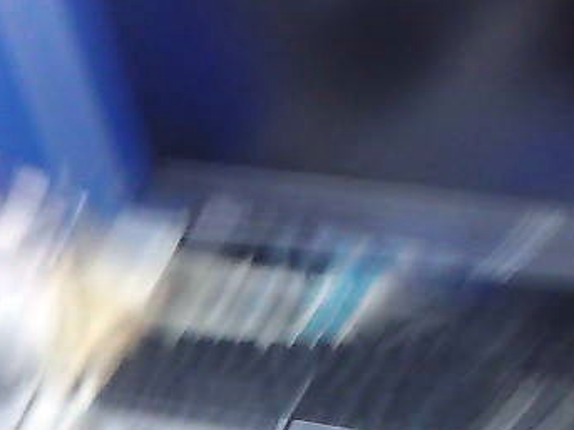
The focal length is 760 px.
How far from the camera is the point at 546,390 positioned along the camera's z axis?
0.46m

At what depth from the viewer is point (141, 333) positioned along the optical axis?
0.62 m

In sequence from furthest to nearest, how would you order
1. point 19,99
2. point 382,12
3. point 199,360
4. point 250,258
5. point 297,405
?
1. point 19,99
2. point 250,258
3. point 199,360
4. point 297,405
5. point 382,12

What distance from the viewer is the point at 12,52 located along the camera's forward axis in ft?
2.48

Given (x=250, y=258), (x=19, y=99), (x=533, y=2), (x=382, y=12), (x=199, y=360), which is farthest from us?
(x=19, y=99)

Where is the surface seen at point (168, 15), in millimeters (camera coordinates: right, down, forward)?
(-80, -134, 530)

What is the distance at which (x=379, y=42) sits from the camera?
453mm

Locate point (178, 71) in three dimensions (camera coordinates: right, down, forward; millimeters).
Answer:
(-76, -101, 548)

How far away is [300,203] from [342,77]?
10.3 cm

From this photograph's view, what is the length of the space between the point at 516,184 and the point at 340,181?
0.394ft

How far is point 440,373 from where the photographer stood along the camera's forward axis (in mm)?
498

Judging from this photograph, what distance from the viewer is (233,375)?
21.50 inches

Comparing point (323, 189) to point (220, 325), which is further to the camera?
point (220, 325)

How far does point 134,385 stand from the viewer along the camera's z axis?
56.5cm

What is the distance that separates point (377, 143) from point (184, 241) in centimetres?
27.9

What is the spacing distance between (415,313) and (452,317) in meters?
0.03

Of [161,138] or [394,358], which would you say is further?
[161,138]

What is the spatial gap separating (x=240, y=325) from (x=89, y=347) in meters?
0.12

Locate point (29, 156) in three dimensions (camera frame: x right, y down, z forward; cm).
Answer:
(-26.0, -5.8, 78.5)

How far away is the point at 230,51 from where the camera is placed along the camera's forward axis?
1.690 feet

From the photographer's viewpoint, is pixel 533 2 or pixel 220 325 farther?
pixel 220 325

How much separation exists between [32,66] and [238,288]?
0.30 meters

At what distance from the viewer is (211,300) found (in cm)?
66.8
